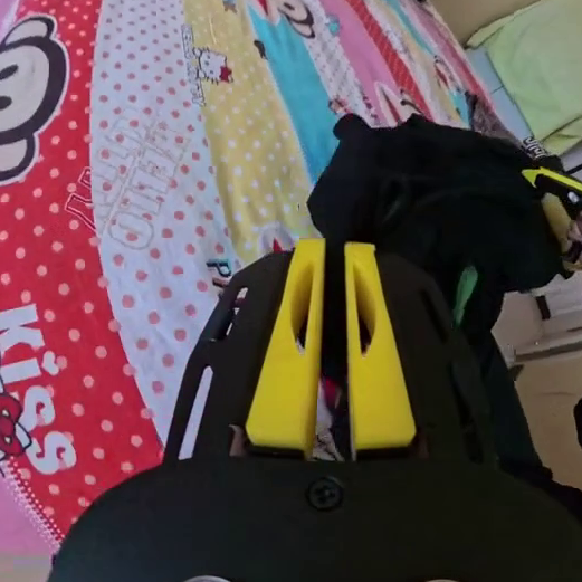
Which of the point at column 503, row 8 and the point at column 115, row 226 is at the front, depth-wise? point at column 115, row 226
Which of the point at column 556, row 363 and the point at column 111, row 199 is at the front, depth-wise? point at column 111, row 199
Which of the point at column 373, row 2 and the point at column 149, row 392 is at the front, depth-wise? point at column 149, row 392
What is the true 3D distance from the point at column 373, row 2 to the point at column 503, row 8? Answer in metres. Leave out the unit. 1.738
